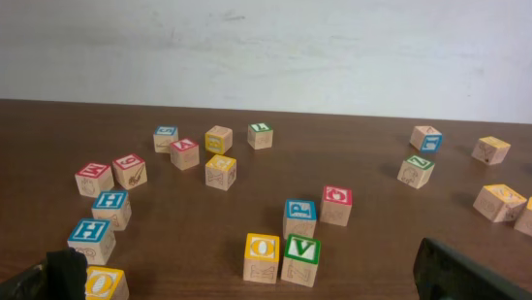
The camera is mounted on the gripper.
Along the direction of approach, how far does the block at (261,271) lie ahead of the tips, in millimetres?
approx. 132 millimetres

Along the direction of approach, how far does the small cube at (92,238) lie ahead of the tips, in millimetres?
approx. 148 millimetres

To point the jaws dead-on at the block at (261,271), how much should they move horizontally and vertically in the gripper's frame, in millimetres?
19 millimetres to the right, 144 millimetres down

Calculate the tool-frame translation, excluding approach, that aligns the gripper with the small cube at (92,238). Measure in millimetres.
133 millimetres to the left, 121 millimetres down

